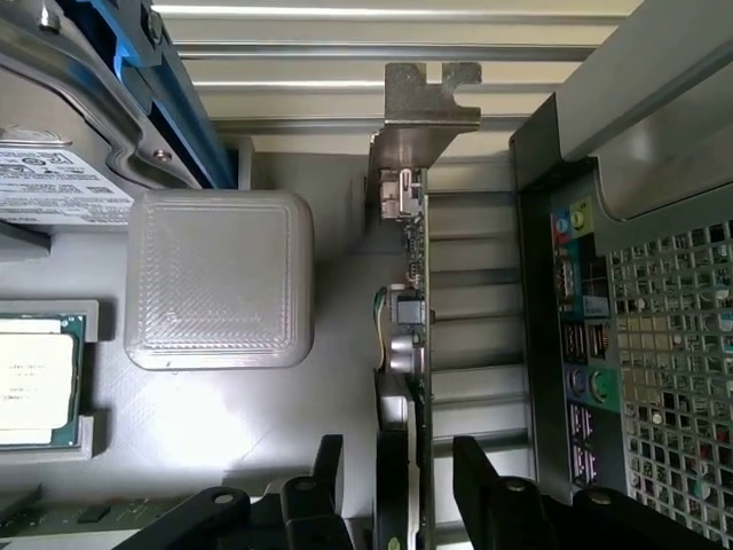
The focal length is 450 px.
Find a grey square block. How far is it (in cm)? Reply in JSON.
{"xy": [219, 282], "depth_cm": 6.7}
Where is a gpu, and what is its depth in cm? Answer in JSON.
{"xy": [415, 332], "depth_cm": 13.3}
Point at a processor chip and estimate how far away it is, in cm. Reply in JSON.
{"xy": [34, 378], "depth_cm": 17.9}
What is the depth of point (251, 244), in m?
0.068
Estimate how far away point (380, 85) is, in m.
0.231
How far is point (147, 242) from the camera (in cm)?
6.8
